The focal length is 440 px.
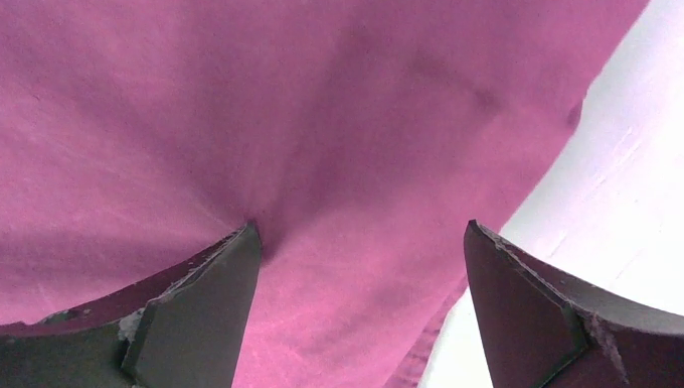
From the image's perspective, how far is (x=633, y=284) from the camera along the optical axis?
17.5cm

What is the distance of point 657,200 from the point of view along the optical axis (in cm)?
17.2

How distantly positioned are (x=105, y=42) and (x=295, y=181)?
67mm

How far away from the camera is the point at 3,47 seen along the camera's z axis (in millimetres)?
100

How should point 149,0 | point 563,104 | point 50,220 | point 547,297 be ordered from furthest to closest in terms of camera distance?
point 563,104 > point 50,220 > point 149,0 > point 547,297

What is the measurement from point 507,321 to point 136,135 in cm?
10.8

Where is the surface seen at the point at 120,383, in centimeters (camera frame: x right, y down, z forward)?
(-3.4, 2.9, 6.8)

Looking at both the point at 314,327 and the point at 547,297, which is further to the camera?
the point at 314,327

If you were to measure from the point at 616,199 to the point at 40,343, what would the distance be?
0.681 ft

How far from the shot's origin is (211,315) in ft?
0.345

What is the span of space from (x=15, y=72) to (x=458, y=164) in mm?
138

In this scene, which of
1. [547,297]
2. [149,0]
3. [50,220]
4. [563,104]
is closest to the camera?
[547,297]

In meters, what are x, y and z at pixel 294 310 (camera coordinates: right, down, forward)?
(-0.019, 0.047, 0.179)

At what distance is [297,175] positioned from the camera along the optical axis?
147 millimetres

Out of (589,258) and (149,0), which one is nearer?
(149,0)

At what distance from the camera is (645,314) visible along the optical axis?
72 millimetres

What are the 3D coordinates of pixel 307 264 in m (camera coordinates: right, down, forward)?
(-0.013, 0.027, 0.169)

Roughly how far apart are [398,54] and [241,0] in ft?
0.164

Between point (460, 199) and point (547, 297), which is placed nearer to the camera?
point (547, 297)

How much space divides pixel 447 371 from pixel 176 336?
198 mm

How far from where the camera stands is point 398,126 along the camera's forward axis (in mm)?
149

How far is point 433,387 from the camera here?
9.91 inches

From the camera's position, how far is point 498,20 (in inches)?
5.50
